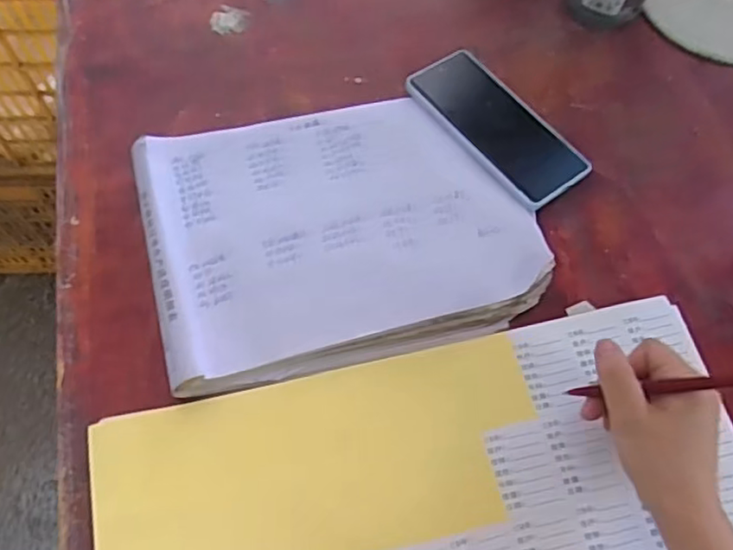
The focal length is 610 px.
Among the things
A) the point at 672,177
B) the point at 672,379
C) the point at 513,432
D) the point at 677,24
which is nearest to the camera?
the point at 672,379

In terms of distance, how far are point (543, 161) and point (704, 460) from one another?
0.873 ft

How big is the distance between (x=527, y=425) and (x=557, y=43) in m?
0.37

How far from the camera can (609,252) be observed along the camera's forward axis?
0.52 meters

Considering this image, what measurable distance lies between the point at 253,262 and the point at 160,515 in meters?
0.19

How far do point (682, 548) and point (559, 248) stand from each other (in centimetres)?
23.7

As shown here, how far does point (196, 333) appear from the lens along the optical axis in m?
0.44

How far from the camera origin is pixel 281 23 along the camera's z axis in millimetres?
593

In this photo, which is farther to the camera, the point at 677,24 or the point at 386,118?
the point at 677,24

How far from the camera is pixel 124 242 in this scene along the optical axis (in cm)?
49.1

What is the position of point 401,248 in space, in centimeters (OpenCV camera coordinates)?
(2.7, -2.1, 48.5)

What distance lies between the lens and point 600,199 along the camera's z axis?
1.777ft

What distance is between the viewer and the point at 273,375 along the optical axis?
0.45 meters

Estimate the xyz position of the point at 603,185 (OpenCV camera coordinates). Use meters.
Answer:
(0.204, -0.077, 0.547)

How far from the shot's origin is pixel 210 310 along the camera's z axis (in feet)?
1.48

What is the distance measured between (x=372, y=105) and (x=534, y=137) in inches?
5.66

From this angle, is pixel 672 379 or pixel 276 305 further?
pixel 276 305

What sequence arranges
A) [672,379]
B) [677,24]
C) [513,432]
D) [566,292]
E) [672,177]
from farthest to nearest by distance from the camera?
[677,24], [672,177], [566,292], [513,432], [672,379]

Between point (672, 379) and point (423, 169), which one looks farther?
point (423, 169)

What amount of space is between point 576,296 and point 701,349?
0.10m

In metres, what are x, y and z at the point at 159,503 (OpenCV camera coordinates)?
(-0.141, 0.156, 0.409)

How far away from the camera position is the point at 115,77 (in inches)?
21.87

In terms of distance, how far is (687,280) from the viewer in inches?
20.35
